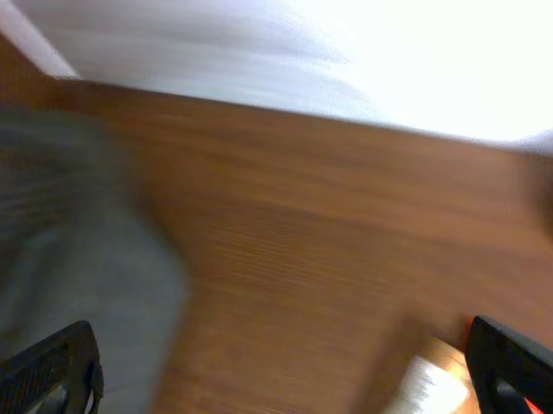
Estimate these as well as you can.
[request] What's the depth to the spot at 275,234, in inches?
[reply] around 19.8 inches
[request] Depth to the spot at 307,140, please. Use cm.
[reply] around 54.9 centimetres
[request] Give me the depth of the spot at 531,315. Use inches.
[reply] around 16.9 inches
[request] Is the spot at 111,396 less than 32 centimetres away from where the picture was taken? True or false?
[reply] false
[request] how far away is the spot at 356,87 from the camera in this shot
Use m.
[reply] around 0.487 metres
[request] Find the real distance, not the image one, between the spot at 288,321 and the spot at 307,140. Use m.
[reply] around 0.256 metres
